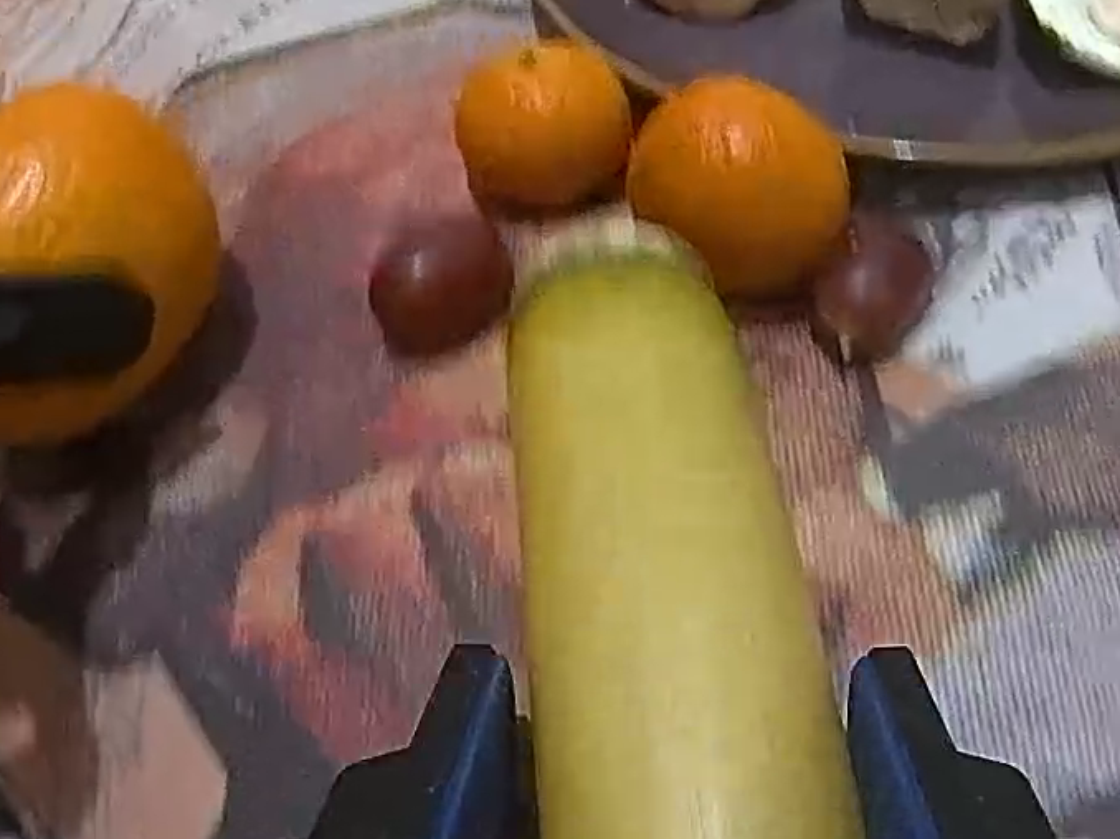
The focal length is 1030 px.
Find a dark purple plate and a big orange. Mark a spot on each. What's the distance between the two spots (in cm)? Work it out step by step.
Dark purple plate: at (1000, 108), depth ≈ 19.5 cm
Big orange: at (734, 167), depth ≈ 15.7 cm
Gap in the image plane ≈ 6.3 cm
Depth gap = 19.5 - 15.7 = 3.8 cm
Distance = √(gap in the image plane² + depth gap²) = √(6.3² + 3.8²) = 7.4 cm
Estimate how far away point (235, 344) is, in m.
0.178
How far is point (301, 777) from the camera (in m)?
0.134
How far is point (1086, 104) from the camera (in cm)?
19.0
